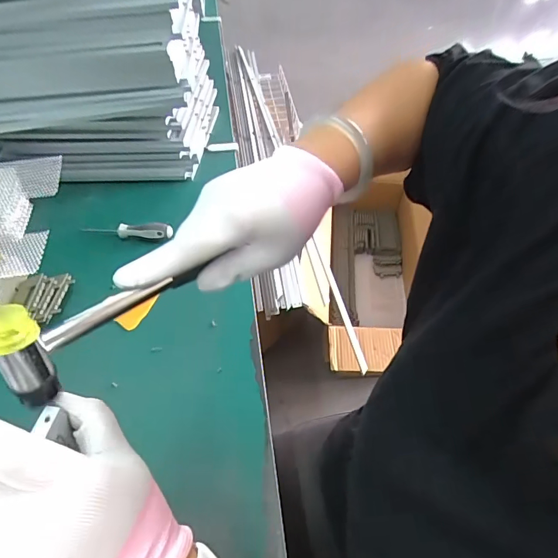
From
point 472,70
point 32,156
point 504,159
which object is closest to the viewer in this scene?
point 504,159

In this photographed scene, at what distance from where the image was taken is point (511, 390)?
0.794ft

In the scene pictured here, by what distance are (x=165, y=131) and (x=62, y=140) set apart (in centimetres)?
17.9

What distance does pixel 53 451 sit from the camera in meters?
0.214

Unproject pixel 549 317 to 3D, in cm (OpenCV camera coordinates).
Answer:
(14.7, 2.1, 22.8)

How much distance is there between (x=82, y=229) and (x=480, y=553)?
687 mm

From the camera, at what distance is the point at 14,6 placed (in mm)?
523

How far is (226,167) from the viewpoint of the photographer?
0.868 metres

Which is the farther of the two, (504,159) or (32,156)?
(32,156)

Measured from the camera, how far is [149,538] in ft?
0.798

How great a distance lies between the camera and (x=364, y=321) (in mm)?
1203

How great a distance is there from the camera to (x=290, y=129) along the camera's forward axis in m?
1.235

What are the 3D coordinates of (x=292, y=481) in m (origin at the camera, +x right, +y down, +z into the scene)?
(0.020, 0.296, 0.613)

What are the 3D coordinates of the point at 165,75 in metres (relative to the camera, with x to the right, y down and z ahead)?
(-0.169, -0.304, 0.625)

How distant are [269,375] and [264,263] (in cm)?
109.4

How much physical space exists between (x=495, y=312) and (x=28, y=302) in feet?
1.917

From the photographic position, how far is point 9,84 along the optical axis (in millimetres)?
603

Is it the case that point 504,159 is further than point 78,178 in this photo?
No

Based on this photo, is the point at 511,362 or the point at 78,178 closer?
the point at 511,362

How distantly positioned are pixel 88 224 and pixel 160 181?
0.495 feet

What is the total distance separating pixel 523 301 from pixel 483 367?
48 millimetres

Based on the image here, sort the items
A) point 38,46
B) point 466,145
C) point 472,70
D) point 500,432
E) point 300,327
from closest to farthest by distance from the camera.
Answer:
point 500,432 < point 466,145 < point 472,70 < point 38,46 < point 300,327

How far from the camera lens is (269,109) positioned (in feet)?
4.315
